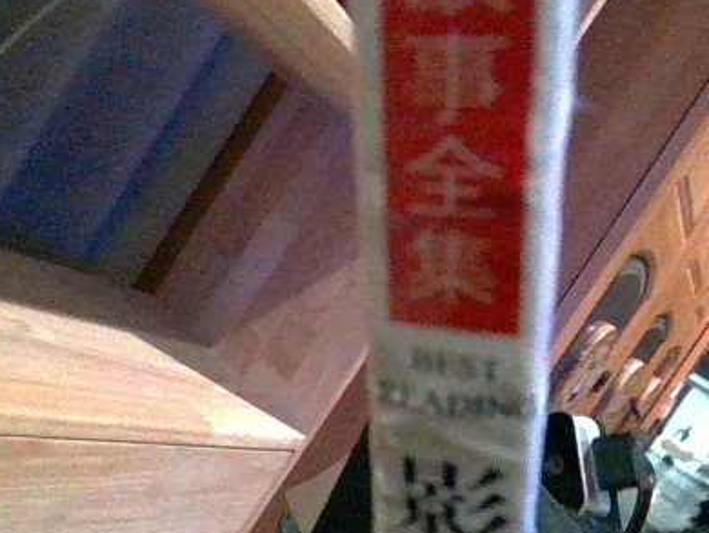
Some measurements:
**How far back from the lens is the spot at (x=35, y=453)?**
I'd estimate 478 millimetres.

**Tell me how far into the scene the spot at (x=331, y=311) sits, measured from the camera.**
Depth: 774 millimetres.

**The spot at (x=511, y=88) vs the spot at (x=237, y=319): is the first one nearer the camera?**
Yes

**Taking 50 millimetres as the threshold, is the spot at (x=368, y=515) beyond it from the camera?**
Yes

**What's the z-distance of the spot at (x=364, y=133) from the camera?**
It's about 51 millimetres away.

